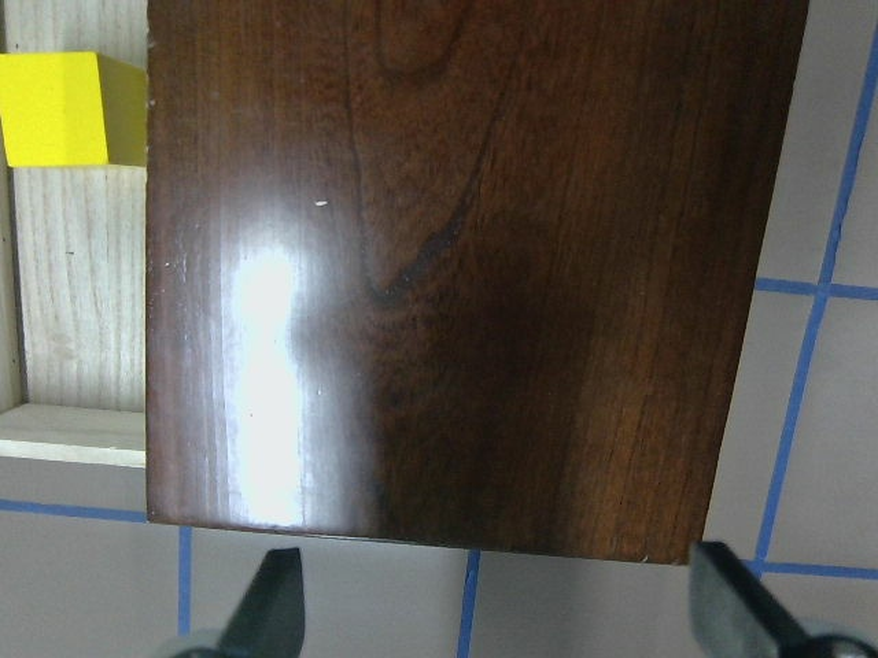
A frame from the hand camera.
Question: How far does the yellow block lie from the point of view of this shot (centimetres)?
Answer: 29.1

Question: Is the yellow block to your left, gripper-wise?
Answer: Yes.

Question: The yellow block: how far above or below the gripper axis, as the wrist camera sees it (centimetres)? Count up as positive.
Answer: +14.5

